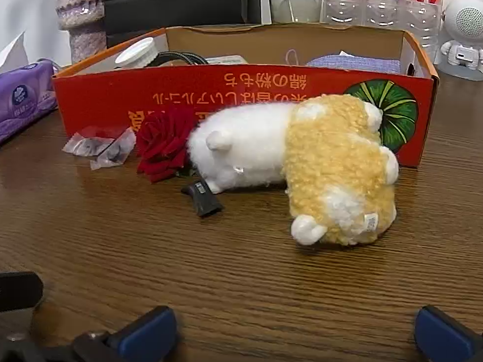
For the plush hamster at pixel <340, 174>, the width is 6 cm.
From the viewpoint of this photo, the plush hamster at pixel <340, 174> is 17 cm away.
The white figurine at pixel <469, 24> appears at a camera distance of 45 cm.
